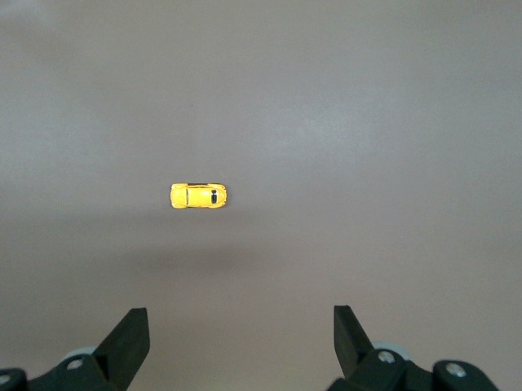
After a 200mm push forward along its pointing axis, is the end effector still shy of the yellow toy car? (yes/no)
yes
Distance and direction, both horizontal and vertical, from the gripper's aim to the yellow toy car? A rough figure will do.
left: 103mm and up: 12mm
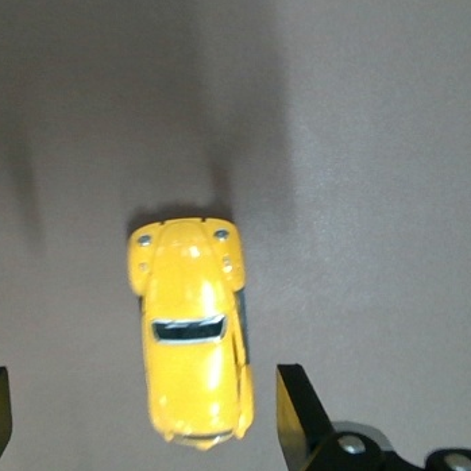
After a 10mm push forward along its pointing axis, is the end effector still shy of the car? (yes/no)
yes
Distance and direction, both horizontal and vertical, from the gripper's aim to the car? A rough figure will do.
right: 16mm and up: 8mm
